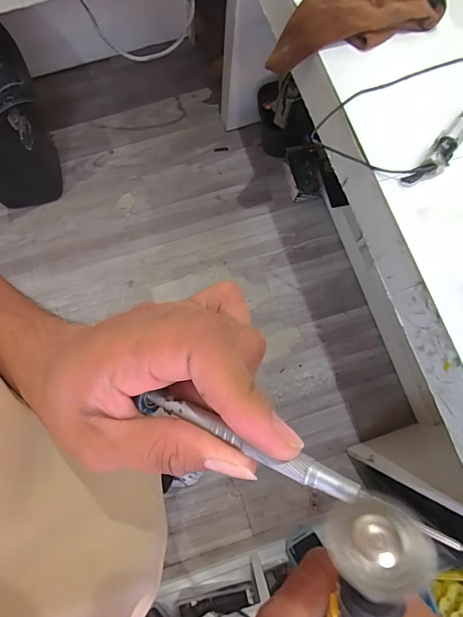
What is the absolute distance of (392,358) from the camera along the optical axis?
1355 mm

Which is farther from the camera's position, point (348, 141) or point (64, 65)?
point (64, 65)

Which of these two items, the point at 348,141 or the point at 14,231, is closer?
the point at 348,141

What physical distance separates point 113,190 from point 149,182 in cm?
14.5

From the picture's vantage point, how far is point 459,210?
641 millimetres

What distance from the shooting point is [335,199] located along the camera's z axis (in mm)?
1364

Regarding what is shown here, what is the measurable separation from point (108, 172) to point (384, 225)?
1.127 metres

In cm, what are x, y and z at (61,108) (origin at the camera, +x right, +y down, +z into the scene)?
(-67.1, -79.1, 140.2)

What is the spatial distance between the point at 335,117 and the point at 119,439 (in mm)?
687

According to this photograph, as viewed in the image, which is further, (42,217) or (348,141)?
(42,217)

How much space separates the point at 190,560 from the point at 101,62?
1846 mm

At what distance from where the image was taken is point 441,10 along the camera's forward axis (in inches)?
26.33

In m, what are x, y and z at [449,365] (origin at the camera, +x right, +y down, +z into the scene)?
(0.347, 0.089, 0.624)

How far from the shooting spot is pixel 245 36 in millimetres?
1055

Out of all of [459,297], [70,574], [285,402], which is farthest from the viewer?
[285,402]

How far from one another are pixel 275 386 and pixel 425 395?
47.6 centimetres

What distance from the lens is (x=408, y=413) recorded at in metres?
1.306

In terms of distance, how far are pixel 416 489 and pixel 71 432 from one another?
940 mm

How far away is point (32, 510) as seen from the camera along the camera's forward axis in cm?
19.0

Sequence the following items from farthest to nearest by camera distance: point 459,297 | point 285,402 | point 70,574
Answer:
point 285,402 > point 459,297 > point 70,574

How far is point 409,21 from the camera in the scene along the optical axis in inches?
26.23

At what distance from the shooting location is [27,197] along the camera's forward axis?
1.296m

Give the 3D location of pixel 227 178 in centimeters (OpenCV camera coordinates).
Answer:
(-1.9, -51.4, 145.7)
